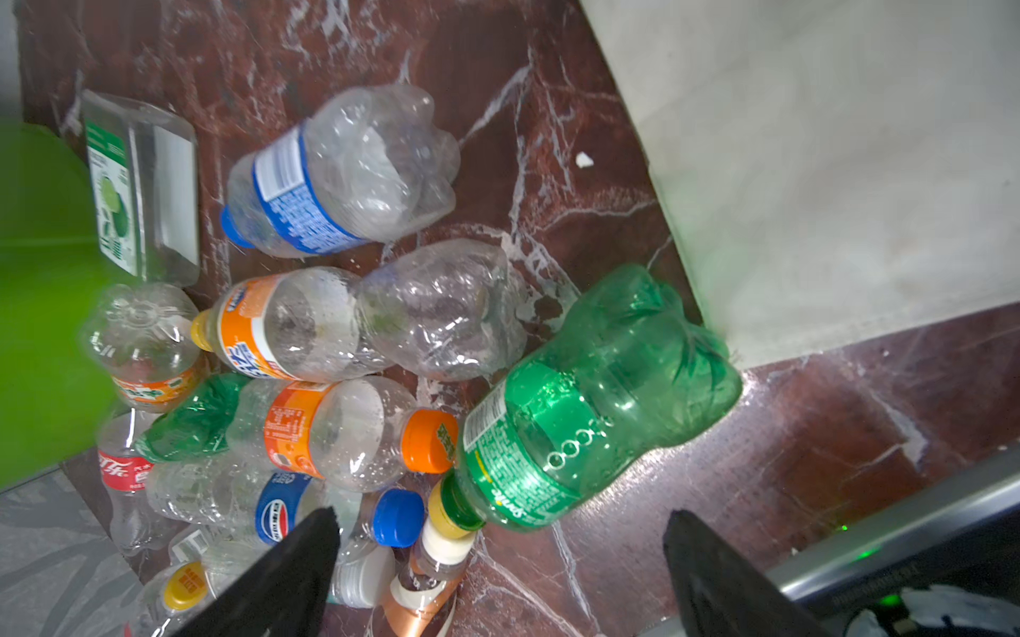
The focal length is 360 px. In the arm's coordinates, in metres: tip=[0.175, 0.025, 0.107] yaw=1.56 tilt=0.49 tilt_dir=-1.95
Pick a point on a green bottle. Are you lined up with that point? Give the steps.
Green bottle: at (585, 407)
Spot straight below the gripper: (544, 436)
Gap right in the picture ≈ 0.013 m
Gap up in the picture ≈ 0.012 m
Picture right, in the arm's axes = (cos(yaw), sin(yaw)) = (cos(1.56), sin(1.56)) = (0.011, 1.000)
Picture up, in the arm's axes = (-sin(yaw), cos(yaw)) = (-1.000, 0.011)
Move = gap right · picture right + gap up · picture up = 0.013 · (0.011, 1.000) + 0.012 · (-1.000, 0.011) = (-0.012, 0.013) m
Goal = tip + move = (0.175, 0.025) + (-0.012, 0.013) = (0.163, 0.038) m
Distance to move = √((-0.012)² + 0.013²) = 0.018 m
Lined up (within 0.02 m)? 0.018 < 0.02, so yes
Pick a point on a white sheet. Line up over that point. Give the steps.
White sheet: at (827, 165)
Spot straight below the gripper: (544, 436)
Gap right in the picture ≈ 0.077 m
Gap up in the picture ≈ 0.088 m
Picture right, in the arm's axes = (cos(yaw), sin(yaw)) = (cos(1.56), sin(1.56)) = (0.011, 1.000)
Picture up, in the arm's axes = (-sin(yaw), cos(yaw)) = (-1.000, 0.011)
Move = gap right · picture right + gap up · picture up = 0.077 · (0.011, 1.000) + 0.088 · (-1.000, 0.011) = (-0.087, 0.078) m
Goal = tip + move = (0.175, 0.025) + (-0.087, 0.078) = (0.088, 0.103) m
Distance to move = √((-0.087)² + 0.078²) = 0.117 m
Lined up before moving (within 0.02 m)? 0.117 ≥ 0.02, so no
